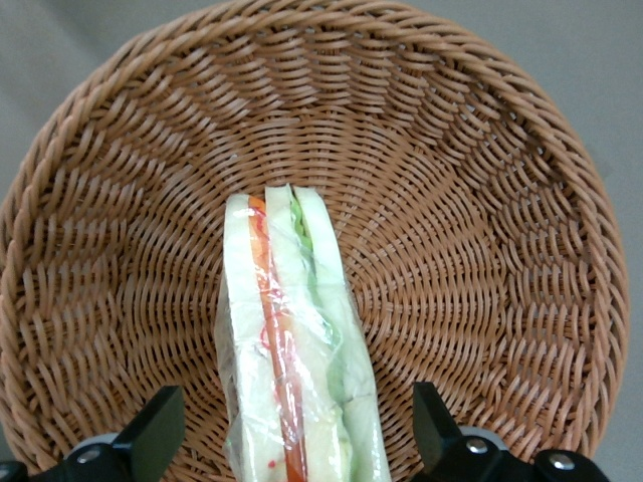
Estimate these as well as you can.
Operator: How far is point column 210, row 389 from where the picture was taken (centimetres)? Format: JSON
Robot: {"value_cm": 21.7}
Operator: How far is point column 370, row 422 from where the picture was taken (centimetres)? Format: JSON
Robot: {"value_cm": 13.1}
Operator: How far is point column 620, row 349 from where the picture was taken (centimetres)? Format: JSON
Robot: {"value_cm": 18.2}
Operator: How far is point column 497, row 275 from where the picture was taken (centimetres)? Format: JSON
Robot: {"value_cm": 22.3}
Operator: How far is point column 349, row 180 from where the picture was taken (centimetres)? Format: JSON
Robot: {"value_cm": 21.5}
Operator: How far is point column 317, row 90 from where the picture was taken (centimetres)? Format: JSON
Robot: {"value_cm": 20.8}
